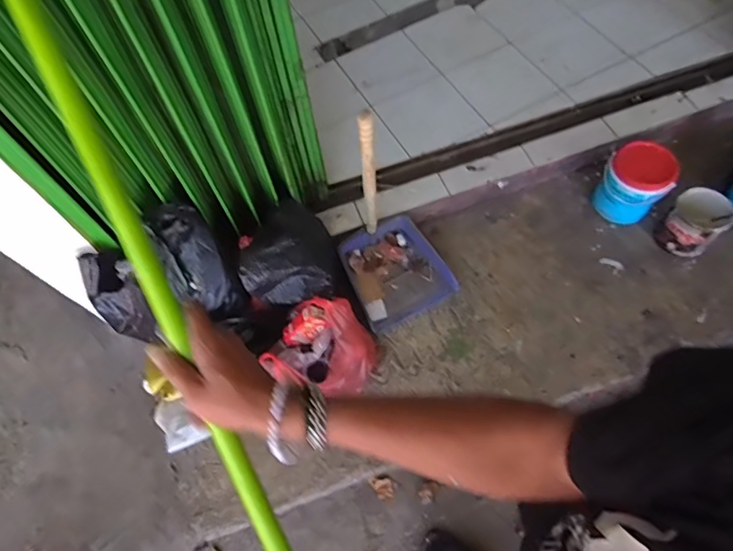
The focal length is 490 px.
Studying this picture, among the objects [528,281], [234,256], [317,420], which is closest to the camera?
[317,420]

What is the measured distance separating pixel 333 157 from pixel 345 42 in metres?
0.49

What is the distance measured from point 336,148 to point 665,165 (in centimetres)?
107.3

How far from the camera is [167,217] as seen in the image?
3.898 ft

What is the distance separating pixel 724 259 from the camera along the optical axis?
1485mm

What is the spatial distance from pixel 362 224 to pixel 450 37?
33.96 inches

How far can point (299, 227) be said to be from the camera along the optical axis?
54.40 inches

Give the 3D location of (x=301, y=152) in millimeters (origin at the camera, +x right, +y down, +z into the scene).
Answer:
(-187, -348, 1375)

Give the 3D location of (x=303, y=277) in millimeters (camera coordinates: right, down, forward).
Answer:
(-169, 6, 1285)

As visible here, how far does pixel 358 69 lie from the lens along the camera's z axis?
6.052 ft

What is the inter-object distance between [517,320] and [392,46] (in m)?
1.15

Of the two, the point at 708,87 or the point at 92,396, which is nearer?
the point at 92,396

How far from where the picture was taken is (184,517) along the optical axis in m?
1.30

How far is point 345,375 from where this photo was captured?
4.243 feet

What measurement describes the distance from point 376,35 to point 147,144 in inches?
50.64

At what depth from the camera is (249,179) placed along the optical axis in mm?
1290

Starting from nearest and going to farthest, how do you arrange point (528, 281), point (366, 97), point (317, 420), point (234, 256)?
1. point (317, 420)
2. point (234, 256)
3. point (528, 281)
4. point (366, 97)

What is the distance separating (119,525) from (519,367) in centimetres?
118.6

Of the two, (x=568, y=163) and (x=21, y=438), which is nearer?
(x=21, y=438)

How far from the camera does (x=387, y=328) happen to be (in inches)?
58.28

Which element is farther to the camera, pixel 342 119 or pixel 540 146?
pixel 342 119

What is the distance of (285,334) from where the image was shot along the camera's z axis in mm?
1283

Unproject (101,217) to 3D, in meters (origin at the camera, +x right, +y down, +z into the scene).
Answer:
(-0.645, -0.140, 1.156)
